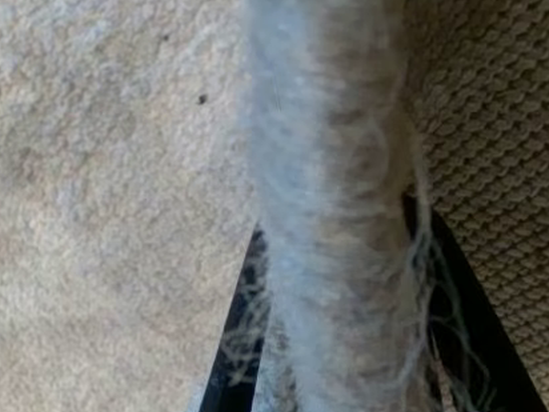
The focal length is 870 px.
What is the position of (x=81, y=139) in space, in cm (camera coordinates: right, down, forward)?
(-5.1, -1.8, 23.6)

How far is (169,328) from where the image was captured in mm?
275

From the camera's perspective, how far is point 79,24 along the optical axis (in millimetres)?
213

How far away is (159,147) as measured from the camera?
23.0 centimetres

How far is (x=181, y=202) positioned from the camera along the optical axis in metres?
0.240

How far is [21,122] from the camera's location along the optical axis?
0.237 metres

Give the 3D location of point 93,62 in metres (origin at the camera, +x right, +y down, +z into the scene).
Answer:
(-0.044, -0.035, 0.218)

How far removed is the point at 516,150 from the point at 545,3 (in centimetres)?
3.1

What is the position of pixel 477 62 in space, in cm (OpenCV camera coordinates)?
(3.9, -2.7, 17.0)

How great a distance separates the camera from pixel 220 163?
22.7 centimetres

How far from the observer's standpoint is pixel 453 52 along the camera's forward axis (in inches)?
6.70

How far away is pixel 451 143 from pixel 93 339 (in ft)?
0.513

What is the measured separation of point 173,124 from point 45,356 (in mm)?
121

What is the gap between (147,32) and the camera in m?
0.209

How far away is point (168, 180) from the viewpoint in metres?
0.237
